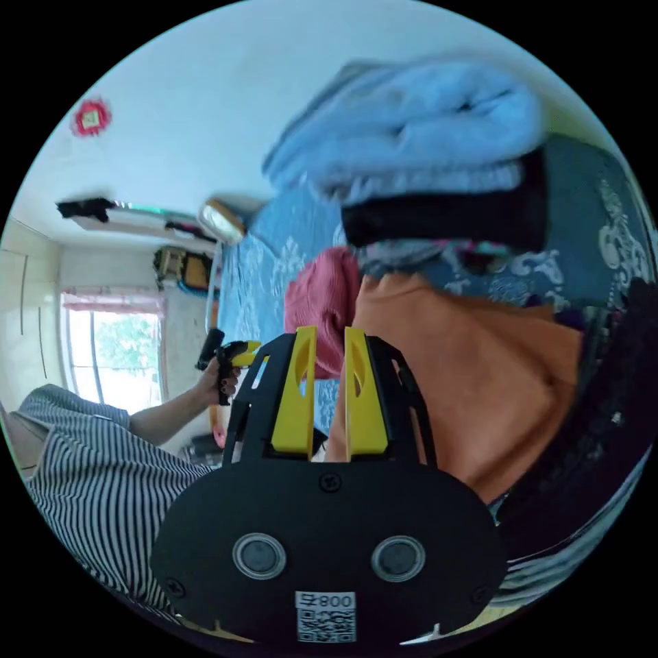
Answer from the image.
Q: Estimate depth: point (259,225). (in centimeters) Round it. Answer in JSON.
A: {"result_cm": 114}
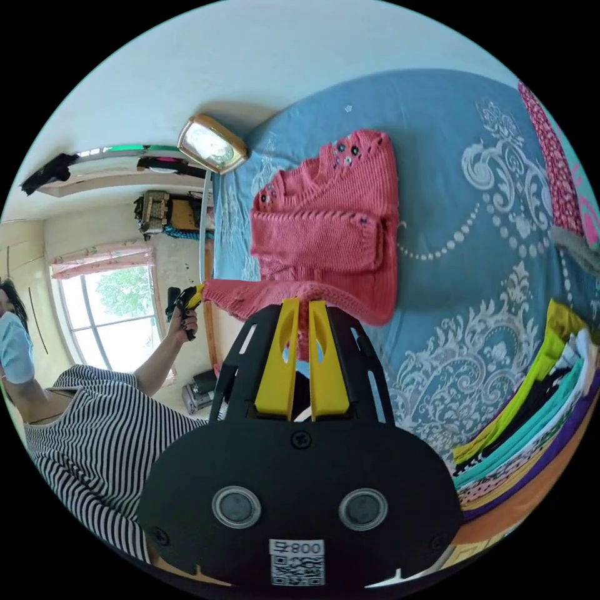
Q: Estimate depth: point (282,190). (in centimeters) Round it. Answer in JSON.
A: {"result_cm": 55}
